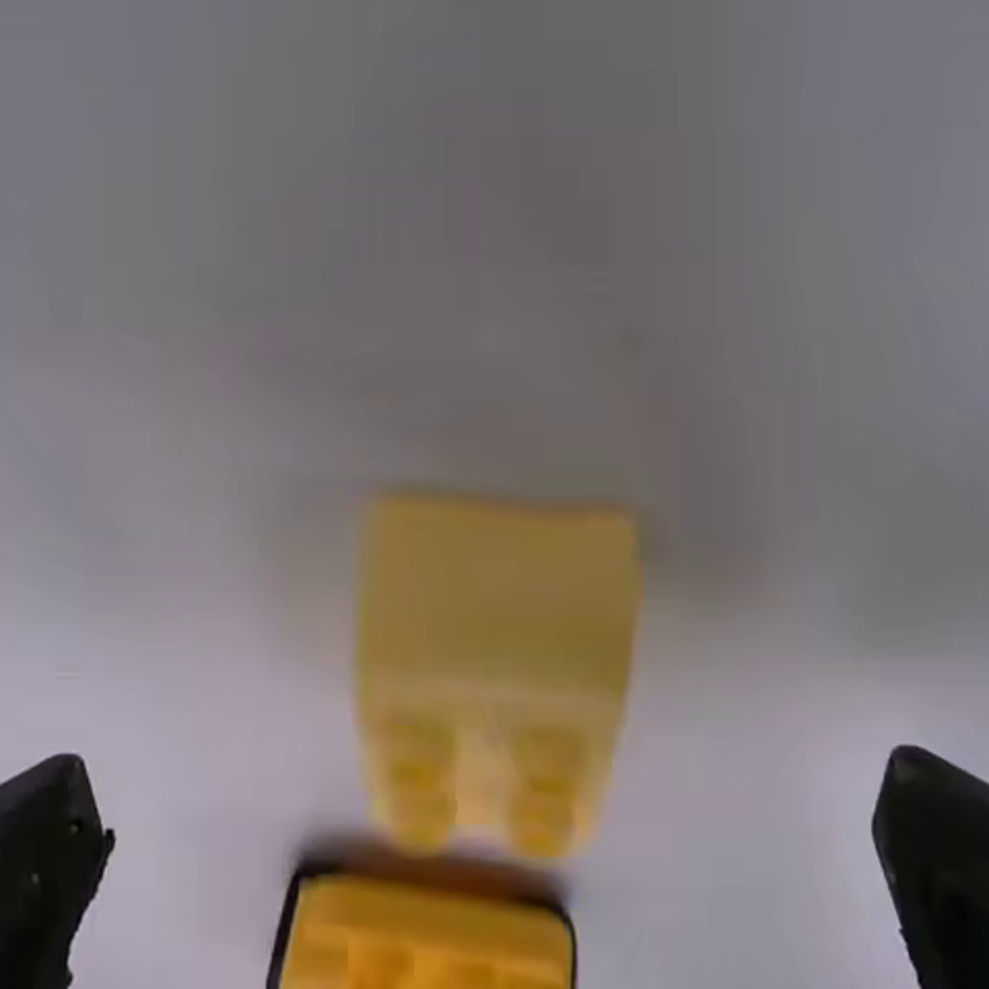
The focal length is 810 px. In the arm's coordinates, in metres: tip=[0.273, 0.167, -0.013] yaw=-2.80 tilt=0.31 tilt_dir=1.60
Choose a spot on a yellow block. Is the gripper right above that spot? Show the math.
Yellow block: at (499, 598)
Where the gripper would land: (493, 744)
Offset right in the image ~ 0.000 m
Offset up in the image ~ 0.019 m
Image right, in the arm's axes = (cos(yaw), sin(yaw)) = (cos(-2.80), sin(-2.80)) = (-0.942, -0.335)
Image up, in the arm's axes = (-sin(yaw), cos(yaw)) = (0.335, -0.942)
Move = offset right * image right + offset up * image up = 0.000 * (-0.942, -0.335) + 0.019 * (0.335, -0.942) = (0.006, -0.018) m
Target = tip + move = (0.273, 0.167) + (0.006, -0.018) = (0.279, 0.149) m
Distance to move = sqrt(0.006**2 + (-0.018)**2) = 0.019 m
Lined up (within 0.02 m)? 0.019 < 0.02, so yes
